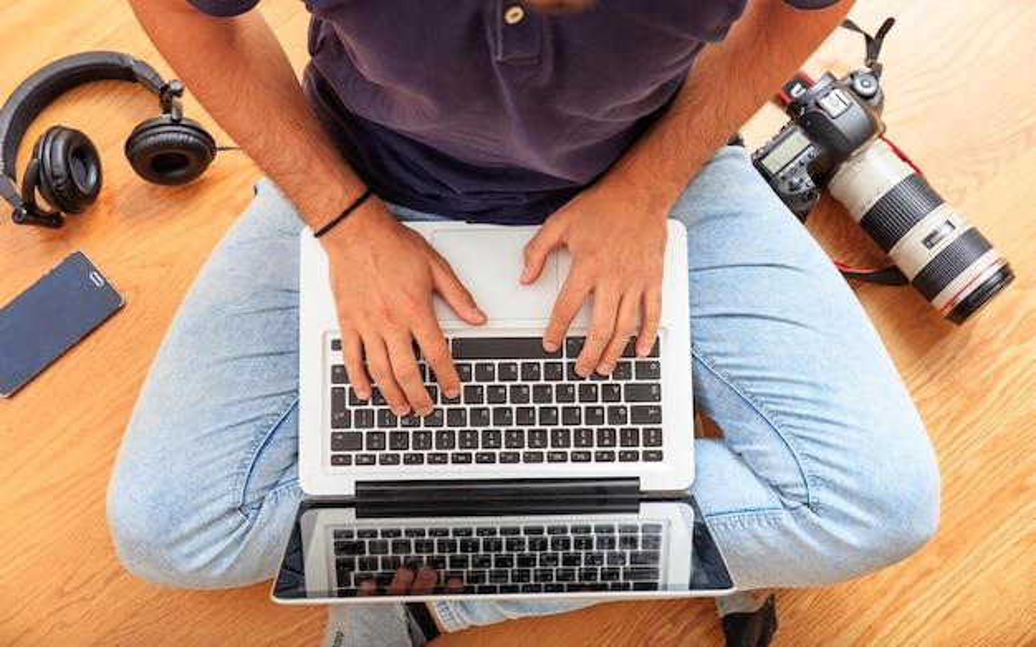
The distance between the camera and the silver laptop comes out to 113.1 centimetres.
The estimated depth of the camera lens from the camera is 133.6 centimetres.
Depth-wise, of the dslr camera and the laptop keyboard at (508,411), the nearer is the laptop keyboard.
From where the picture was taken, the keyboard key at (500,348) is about 112.9 centimetres away.
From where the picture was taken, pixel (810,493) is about 116.4 centimetres away.
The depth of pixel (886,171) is 134.4 centimetres.
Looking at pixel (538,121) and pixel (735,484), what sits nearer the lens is pixel (538,121).
